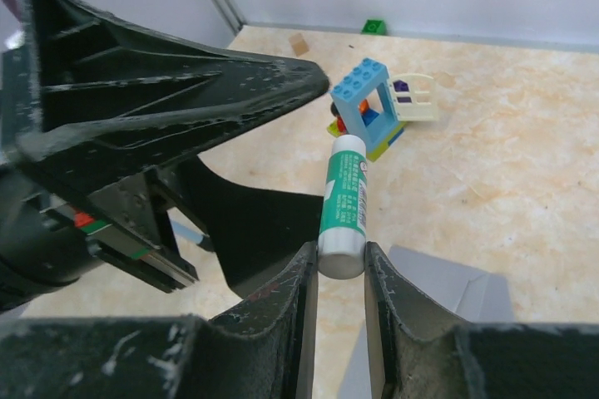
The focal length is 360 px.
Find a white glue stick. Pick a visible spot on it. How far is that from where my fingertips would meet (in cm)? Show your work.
Where the fingertips would meet: pixel (343, 251), depth ≈ 14.9 cm
White glue stick: pixel (344, 215), depth ≈ 14.7 cm
Ahead = object depth − fingertip depth = 14.7 − 14.9 = -0.2 cm
Right of the fingertips ≈ 0.0 cm
Down from the fingertips ≈ -1.5 cm
Straight-line distance = √(ahead² + right² + down²) = √((-0.2)² + 0.0² + (-1.5)²) = 1.5 cm
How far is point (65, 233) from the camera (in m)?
0.140
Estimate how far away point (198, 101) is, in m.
0.111
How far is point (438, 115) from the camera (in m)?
0.449
